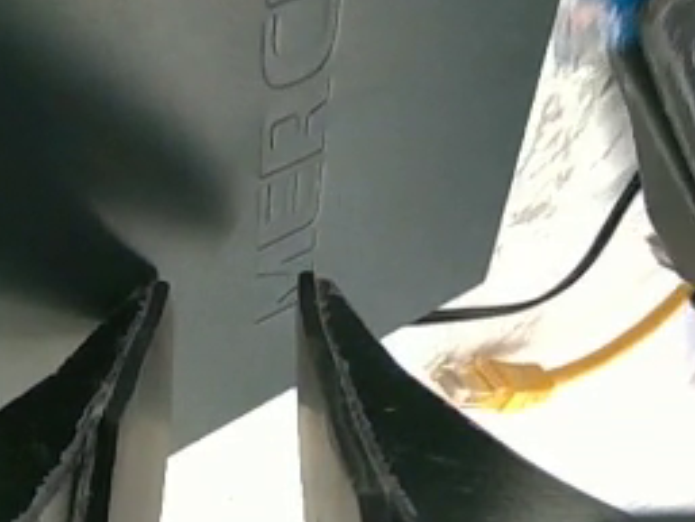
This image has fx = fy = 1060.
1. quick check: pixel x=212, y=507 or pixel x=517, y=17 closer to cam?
pixel x=517, y=17
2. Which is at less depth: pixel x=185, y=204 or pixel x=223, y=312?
pixel x=185, y=204
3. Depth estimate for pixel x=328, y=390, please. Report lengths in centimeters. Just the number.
11
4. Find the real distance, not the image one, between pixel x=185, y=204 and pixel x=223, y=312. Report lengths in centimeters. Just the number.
3
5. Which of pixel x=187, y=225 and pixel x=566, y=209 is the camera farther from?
pixel x=566, y=209
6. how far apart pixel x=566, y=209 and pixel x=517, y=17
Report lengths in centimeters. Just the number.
13
